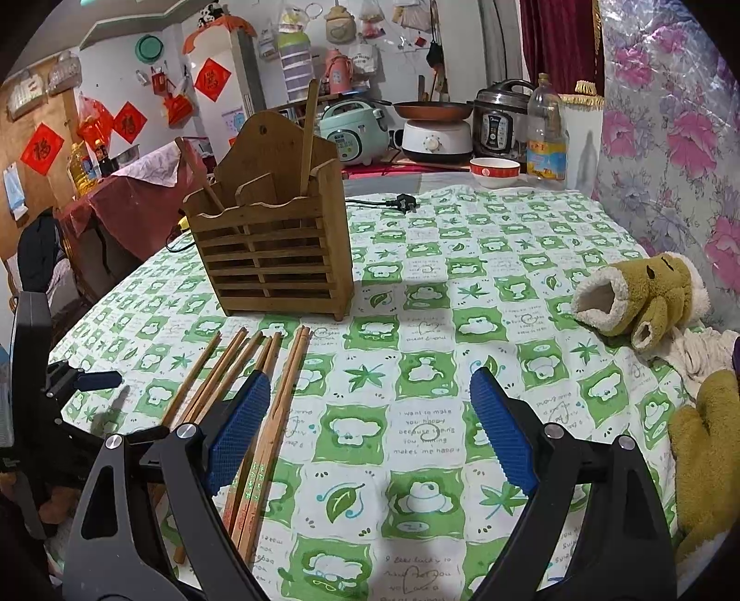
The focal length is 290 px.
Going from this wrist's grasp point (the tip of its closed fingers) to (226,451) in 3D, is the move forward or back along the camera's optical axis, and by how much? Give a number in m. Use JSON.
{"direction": "back", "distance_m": 0.060}

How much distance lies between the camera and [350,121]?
743 millimetres

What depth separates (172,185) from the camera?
1391 mm

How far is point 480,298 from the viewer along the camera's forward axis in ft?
0.843

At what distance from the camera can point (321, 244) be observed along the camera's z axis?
22.2 cm

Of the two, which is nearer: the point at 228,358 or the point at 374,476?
the point at 374,476

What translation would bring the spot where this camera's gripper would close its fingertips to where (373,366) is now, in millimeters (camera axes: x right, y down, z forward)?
(1, 17, 82)

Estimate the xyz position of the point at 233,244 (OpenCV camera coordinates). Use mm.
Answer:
(-128, -48, 241)

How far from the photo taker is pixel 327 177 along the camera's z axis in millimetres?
210

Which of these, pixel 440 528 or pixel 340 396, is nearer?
pixel 440 528

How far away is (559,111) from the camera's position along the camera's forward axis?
18.45 inches

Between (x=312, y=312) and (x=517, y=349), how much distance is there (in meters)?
0.190

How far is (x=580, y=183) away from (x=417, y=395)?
804 millimetres

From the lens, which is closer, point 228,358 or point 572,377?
point 572,377

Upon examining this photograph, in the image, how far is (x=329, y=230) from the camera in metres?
0.221

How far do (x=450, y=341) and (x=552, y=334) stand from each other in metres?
0.092

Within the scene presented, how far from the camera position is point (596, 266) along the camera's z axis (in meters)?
0.273

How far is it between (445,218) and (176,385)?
418 mm

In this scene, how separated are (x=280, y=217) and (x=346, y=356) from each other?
0.123m

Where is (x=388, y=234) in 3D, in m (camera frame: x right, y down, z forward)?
(0.025, -0.086, 0.396)

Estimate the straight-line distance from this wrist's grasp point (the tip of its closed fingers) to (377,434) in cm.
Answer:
6.2

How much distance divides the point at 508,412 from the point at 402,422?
103 mm

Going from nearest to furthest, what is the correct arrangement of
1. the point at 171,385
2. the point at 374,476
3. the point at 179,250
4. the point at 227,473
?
the point at 227,473, the point at 374,476, the point at 171,385, the point at 179,250

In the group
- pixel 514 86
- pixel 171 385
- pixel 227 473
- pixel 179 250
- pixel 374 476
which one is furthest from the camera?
pixel 514 86

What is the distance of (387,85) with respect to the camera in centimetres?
185.4

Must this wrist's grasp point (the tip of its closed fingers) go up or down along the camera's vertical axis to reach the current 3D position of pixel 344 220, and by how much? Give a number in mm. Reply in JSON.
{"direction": "up", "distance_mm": 108}

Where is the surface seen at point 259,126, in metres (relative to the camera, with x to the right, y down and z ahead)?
(-0.107, -0.163, 0.225)
